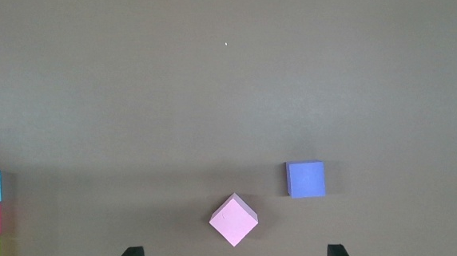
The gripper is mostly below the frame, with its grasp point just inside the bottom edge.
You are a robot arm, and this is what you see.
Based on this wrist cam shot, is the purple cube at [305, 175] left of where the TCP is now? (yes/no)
No.
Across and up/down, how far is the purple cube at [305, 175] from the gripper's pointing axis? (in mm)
98 millimetres to the right; 46 millimetres down.
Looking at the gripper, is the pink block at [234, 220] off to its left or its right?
Left.
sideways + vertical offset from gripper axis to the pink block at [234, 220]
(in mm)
24 millimetres to the left; 125 millimetres down.
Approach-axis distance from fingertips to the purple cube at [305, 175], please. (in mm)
366 millimetres.
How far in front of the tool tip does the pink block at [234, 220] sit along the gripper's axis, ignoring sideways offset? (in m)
0.359 metres.
